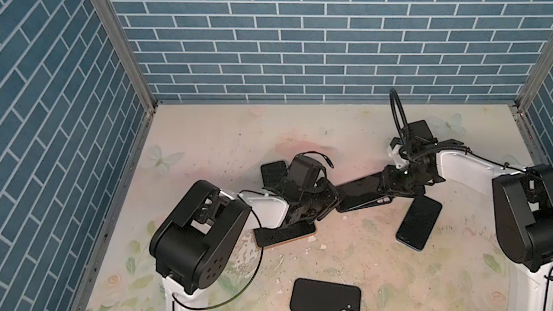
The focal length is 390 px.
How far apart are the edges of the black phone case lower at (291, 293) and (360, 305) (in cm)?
15.4
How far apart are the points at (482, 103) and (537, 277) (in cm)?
79.3
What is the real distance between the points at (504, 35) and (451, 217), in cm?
52.6
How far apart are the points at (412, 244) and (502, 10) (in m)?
0.65
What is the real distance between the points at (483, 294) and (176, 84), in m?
1.02
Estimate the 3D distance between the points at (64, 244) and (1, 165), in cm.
25.2
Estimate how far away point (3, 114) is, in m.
0.69
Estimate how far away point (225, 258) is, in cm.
54.8
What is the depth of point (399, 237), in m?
0.94
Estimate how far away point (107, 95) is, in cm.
103.8
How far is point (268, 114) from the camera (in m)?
1.22
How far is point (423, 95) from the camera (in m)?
1.27
